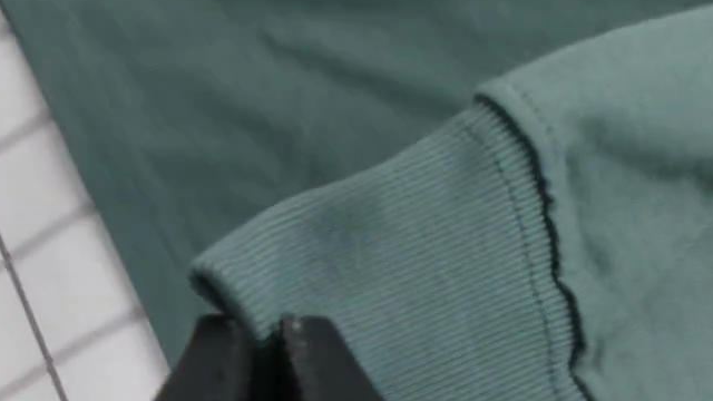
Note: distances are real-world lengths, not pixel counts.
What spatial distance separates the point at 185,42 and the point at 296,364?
0.257 meters

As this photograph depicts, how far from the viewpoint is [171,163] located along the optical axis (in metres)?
0.334

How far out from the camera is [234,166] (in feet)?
1.083

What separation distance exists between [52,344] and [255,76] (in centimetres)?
11.1

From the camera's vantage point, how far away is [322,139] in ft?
1.072

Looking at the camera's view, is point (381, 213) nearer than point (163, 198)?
Yes

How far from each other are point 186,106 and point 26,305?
8.6cm

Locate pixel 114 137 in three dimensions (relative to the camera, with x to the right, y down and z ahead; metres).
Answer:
(-0.083, -0.021, 0.339)

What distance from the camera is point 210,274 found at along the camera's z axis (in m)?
0.119

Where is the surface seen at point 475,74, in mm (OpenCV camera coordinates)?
(37, -40, 323)

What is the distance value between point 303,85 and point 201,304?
79 millimetres

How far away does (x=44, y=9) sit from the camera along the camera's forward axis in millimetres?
353

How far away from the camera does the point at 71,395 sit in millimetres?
319

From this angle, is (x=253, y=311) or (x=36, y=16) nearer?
(x=253, y=311)

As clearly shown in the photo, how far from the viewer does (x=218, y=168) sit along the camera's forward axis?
0.331 metres

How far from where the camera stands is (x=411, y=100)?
1.064 feet

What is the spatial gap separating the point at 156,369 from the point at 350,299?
206 millimetres

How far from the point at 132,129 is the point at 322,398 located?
258 mm

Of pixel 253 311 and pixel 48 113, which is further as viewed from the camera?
pixel 48 113

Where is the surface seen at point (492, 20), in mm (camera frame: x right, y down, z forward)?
(43, -58, 325)

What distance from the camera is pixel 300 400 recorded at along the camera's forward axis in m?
0.096
